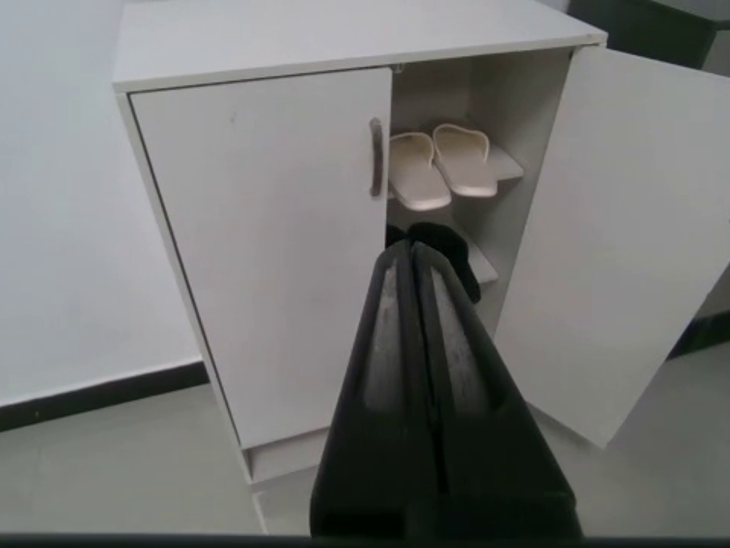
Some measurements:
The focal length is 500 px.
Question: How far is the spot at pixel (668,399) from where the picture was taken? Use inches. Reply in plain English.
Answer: I'd estimate 44.9 in.

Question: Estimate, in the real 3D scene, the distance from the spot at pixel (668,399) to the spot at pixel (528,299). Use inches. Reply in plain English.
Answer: Straight line: 23.8 in.

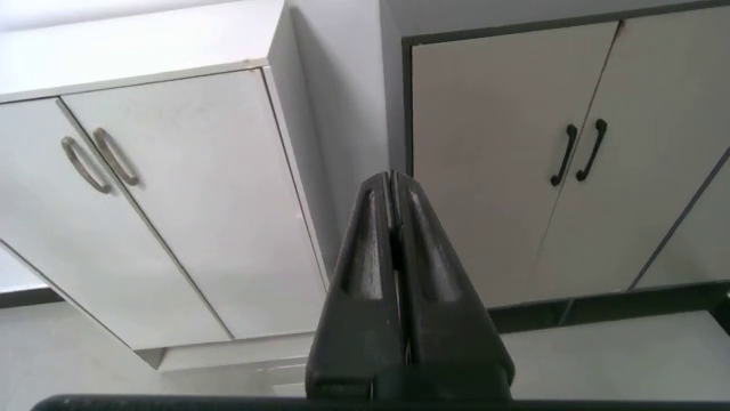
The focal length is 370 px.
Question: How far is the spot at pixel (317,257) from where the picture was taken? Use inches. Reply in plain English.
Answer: I'd estimate 29.6 in.

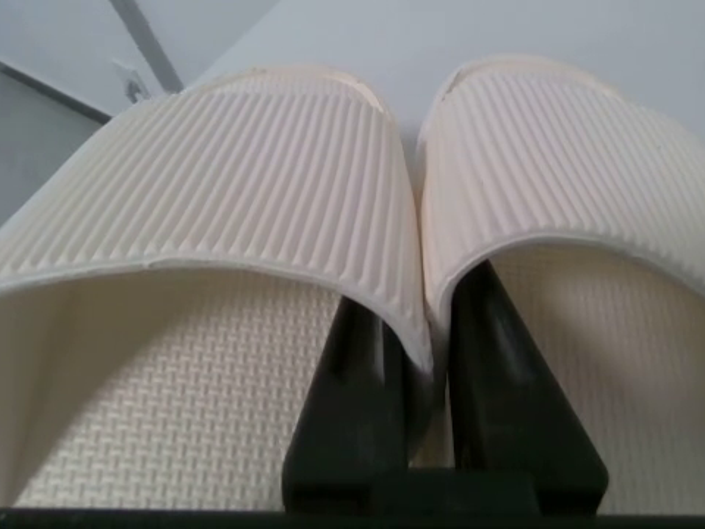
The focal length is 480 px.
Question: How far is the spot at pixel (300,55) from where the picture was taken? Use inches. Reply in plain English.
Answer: I'd estimate 12.5 in.

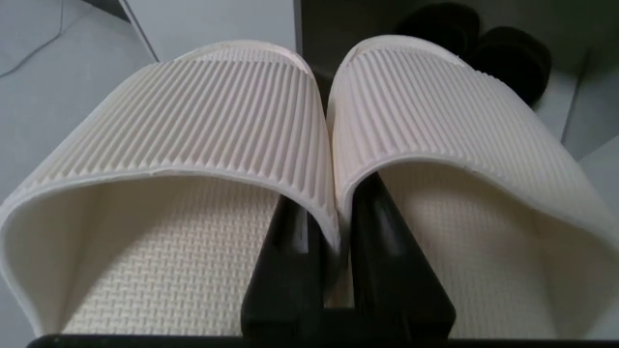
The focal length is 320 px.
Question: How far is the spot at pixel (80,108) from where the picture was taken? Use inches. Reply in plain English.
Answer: I'd estimate 37.6 in.

